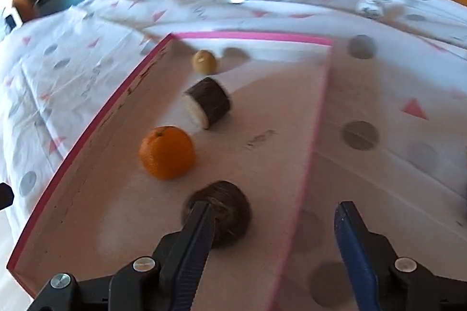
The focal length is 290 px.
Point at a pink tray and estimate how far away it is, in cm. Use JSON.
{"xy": [100, 215], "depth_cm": 18.5}
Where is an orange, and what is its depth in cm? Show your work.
Pixel: (166, 152)
Opposite edges: (155, 128), (178, 176)
Size in pixels = sqrt((178 - 155)^2 + (176 - 128)^2) = 53 px
Real size: about 3.6 cm
Distance from the camera = focal length * real size / size in pixels = 290 * 3.6 / 53 = 19.7 cm
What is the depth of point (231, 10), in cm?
36.8
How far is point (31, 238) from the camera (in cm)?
14.8
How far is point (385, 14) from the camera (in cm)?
35.0
